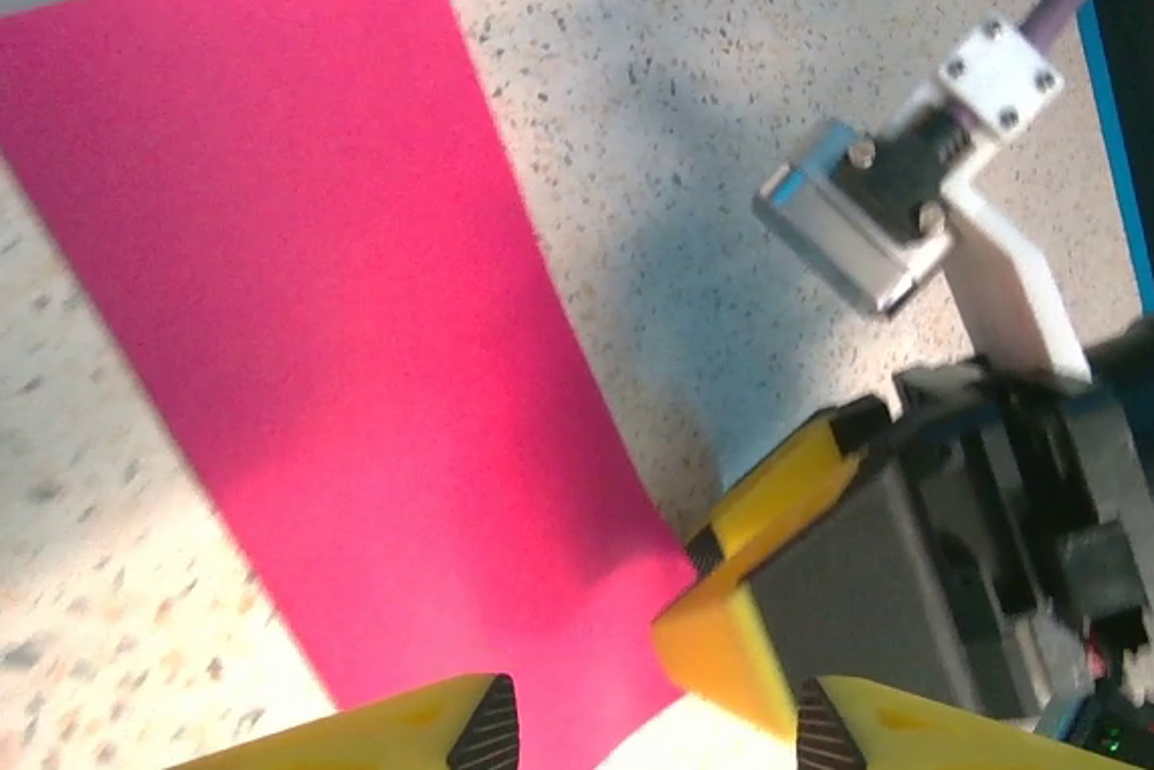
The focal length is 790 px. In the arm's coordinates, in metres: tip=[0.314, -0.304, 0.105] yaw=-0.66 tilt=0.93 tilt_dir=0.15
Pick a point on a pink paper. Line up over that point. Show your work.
Pink paper: at (257, 158)
Where the gripper would land: (352, 639)
Error right in the picture ≈ -0.027 m
Error up in the picture ≈ 0.095 m
Picture right, in the arm's axes = (cos(yaw), sin(yaw)) = (cos(-0.66), sin(-0.66)) = (0.790, -0.613)
Picture up, in the arm's axes = (-sin(yaw), cos(yaw)) = (0.613, 0.790)
Move = error right * picture right + error up * picture up = -0.027 * (0.790, -0.613) + 0.095 * (0.613, 0.790) = (0.037, 0.092) m
Target = tip + move = (0.314, -0.304) + (0.037, 0.092) = (0.351, -0.212) m
Distance to move = sqrt(0.037^2 + 0.092^2) = 0.099 m
Already lined up (within 0.02 m)? 0.099 >= 0.02, so no
